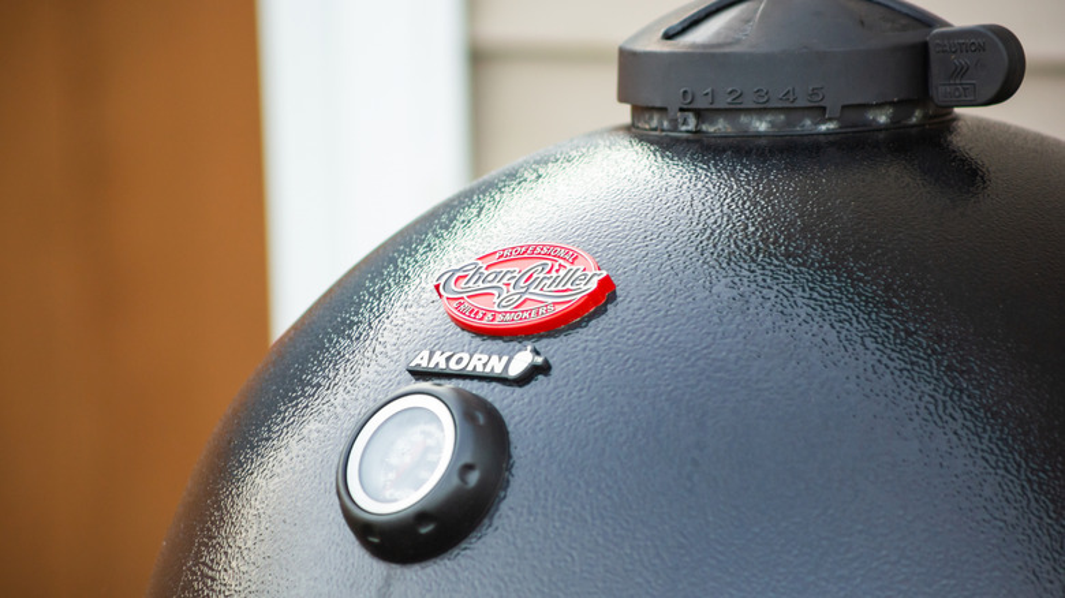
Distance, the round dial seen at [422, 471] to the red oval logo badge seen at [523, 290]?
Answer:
11.6 cm.
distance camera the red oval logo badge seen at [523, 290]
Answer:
89.0 cm.
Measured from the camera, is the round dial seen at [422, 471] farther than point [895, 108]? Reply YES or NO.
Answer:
NO.
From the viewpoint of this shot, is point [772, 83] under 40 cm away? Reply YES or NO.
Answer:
NO.
